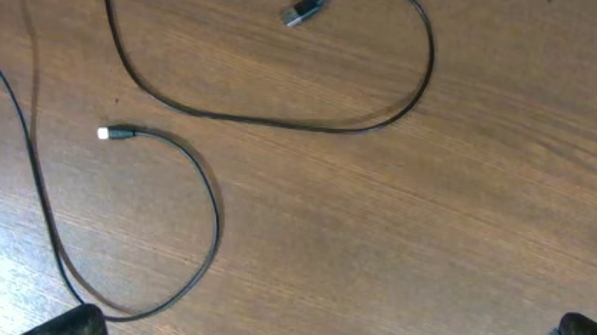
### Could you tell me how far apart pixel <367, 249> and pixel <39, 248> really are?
Best guess: 25.2 centimeters.

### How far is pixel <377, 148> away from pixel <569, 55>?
The distance is about 17.2 centimeters.

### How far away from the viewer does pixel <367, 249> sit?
35.6 centimeters.

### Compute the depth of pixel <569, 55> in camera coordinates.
That's 35.3 centimeters.

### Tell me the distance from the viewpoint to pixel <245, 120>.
Roughly 36.8 centimeters from the viewpoint.

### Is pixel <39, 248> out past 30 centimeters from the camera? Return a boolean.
True

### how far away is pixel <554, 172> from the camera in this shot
It's roughly 34.8 centimeters from the lens.

